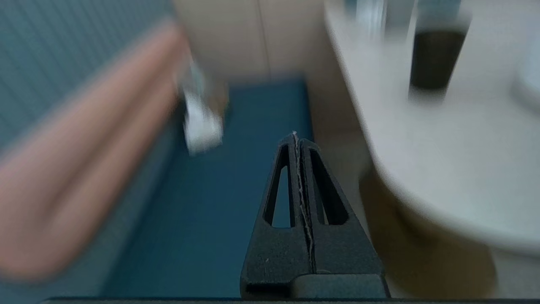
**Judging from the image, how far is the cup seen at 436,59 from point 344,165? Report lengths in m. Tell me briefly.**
About 1.080 m.

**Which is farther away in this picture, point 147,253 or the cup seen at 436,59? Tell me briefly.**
The farther one is point 147,253.

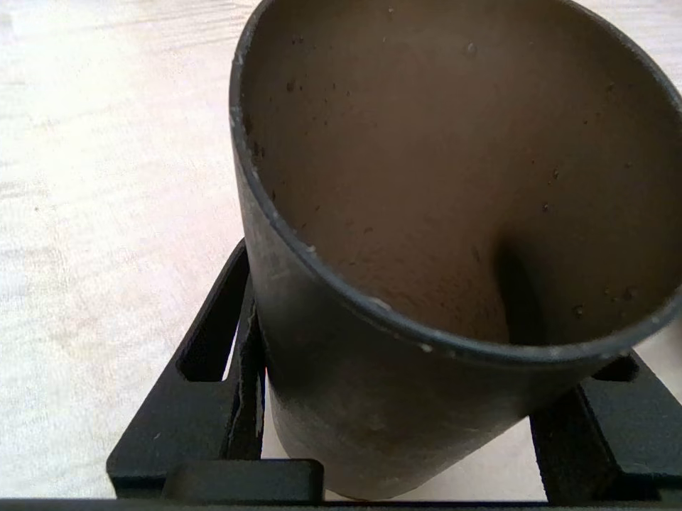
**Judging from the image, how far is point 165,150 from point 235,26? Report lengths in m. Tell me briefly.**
About 0.131 m.

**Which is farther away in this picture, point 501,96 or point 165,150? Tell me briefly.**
The farther one is point 165,150.

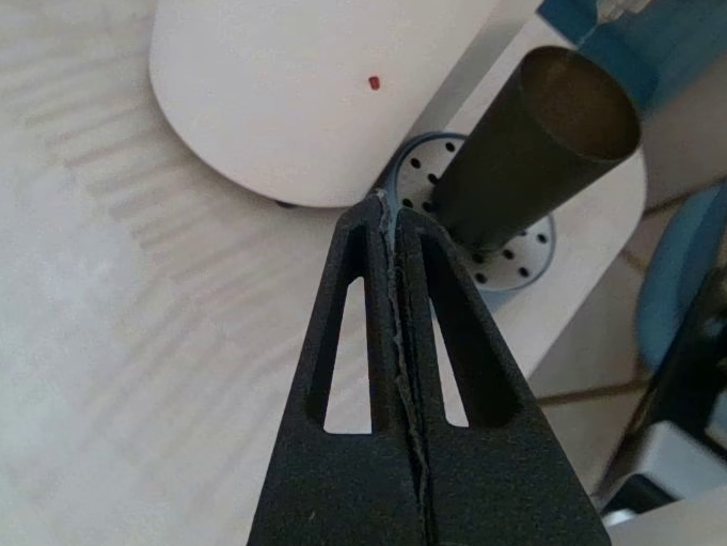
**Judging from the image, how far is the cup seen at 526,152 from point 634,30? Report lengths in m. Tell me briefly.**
About 1.170 m.

